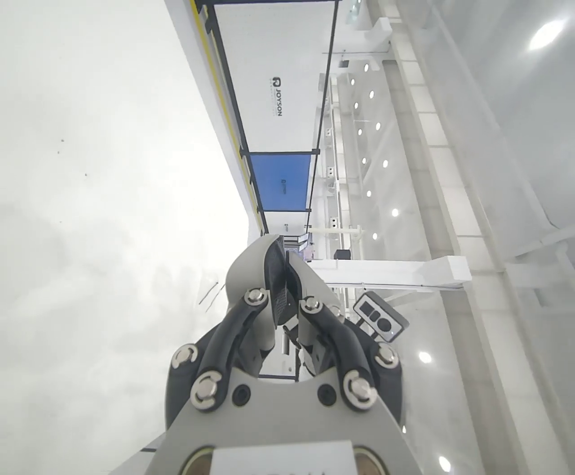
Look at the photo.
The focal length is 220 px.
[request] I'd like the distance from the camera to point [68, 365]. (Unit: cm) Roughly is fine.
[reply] Its depth is about 18 centimeters.
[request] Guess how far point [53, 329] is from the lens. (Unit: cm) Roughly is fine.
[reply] 16 centimeters or so.
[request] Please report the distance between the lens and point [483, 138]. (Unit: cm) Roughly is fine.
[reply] Somewhere near 247 centimeters.
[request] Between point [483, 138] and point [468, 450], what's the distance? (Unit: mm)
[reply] I'd say 3755 millimeters.
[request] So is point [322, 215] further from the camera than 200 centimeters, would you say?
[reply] yes
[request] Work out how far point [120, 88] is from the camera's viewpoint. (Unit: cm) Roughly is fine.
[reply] It's 22 centimeters away.
